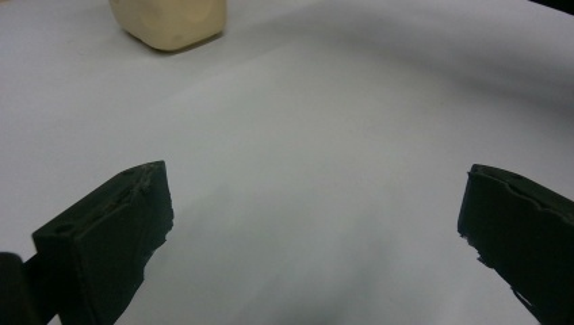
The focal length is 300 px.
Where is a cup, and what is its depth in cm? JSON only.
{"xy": [169, 23], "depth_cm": 23.4}
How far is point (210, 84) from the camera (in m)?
0.24
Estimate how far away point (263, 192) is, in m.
0.17
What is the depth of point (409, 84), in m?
0.26
